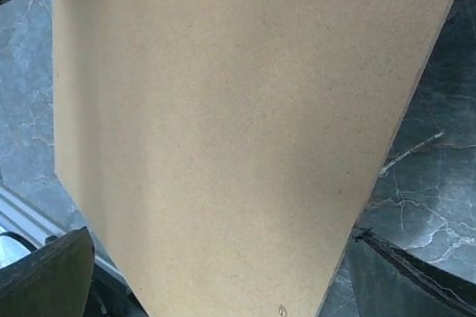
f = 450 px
To line the gripper up with the brown backing board at (242, 45), it needs to move 1.0 centimeters right.
To be level with the brown backing board at (242, 45), the gripper must still advance 8.8 centimeters.
